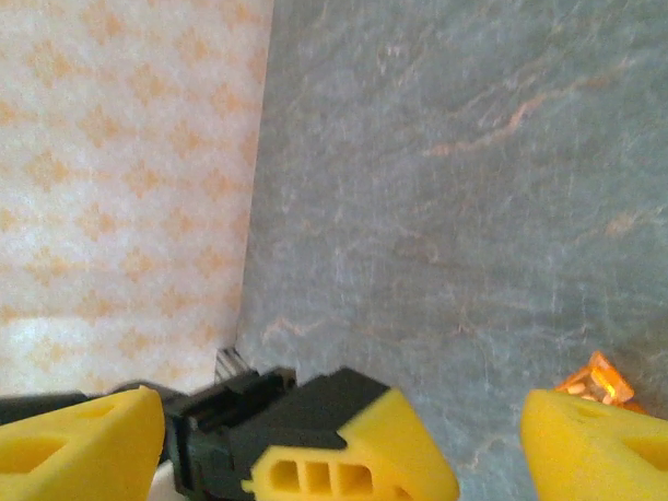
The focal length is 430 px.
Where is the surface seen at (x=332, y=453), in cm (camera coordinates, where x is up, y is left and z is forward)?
(-6.1, 0.0, 12.9)

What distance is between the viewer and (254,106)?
29.68 inches

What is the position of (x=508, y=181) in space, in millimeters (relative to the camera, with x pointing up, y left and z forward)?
(56, -141, 340)

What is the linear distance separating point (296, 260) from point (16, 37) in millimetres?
460

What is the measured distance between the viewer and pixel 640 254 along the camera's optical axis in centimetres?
26.7

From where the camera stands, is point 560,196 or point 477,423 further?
point 477,423

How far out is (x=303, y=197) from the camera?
58.5 cm

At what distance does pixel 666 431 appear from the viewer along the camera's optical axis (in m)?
0.070

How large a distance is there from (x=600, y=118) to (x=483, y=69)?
0.362 feet

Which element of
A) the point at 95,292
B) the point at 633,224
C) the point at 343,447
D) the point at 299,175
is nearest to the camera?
the point at 343,447

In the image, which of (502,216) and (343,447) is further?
(502,216)

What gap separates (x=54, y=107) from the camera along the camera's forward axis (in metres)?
0.592

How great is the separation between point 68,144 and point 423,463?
668 mm

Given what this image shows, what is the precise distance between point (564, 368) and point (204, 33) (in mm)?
680

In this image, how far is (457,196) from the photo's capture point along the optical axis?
38.0 cm

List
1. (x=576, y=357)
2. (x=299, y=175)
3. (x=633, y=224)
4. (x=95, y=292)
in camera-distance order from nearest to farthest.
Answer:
(x=633, y=224), (x=576, y=357), (x=299, y=175), (x=95, y=292)

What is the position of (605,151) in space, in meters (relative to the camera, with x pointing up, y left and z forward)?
(0.067, -0.183, 0.282)

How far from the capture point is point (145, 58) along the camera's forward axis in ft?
2.099

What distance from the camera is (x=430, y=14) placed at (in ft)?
1.315

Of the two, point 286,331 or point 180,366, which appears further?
point 180,366

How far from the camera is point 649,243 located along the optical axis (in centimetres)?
26.2

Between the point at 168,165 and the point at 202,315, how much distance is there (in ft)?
0.925

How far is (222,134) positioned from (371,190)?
376 millimetres
